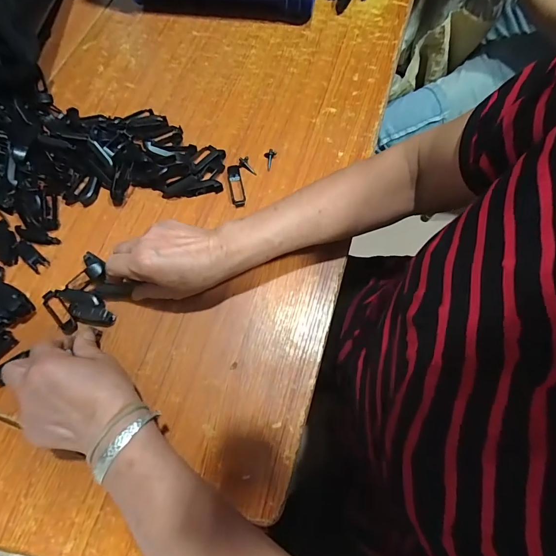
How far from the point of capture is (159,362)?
1.250 feet

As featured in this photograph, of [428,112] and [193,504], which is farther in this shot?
[428,112]

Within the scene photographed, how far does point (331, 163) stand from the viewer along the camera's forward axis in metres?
0.46

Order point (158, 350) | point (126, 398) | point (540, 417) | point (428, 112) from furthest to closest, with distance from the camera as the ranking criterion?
1. point (428, 112)
2. point (158, 350)
3. point (126, 398)
4. point (540, 417)

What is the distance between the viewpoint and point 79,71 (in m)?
0.51

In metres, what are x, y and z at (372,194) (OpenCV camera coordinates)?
(0.094, -0.084, 0.347)

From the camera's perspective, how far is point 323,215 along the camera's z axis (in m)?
0.35

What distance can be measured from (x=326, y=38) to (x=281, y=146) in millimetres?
218

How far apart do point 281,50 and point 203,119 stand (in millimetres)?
175

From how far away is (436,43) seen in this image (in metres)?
0.63

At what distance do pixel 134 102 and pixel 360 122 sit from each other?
1.084ft

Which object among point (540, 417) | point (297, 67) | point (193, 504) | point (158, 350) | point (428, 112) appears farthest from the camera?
point (428, 112)

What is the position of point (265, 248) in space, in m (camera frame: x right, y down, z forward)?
(-0.013, -0.030, 0.347)

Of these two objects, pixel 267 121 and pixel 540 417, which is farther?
pixel 267 121

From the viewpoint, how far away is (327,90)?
1.611 feet

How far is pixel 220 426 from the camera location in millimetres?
361

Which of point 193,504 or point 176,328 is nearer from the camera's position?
point 193,504

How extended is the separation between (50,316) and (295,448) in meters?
0.30

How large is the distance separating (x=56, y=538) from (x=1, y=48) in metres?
0.55

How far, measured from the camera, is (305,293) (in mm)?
406

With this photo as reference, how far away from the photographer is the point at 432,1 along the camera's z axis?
0.75m

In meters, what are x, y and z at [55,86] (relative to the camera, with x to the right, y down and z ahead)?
(-0.341, -0.293, 0.497)

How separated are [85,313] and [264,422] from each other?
22.2 centimetres
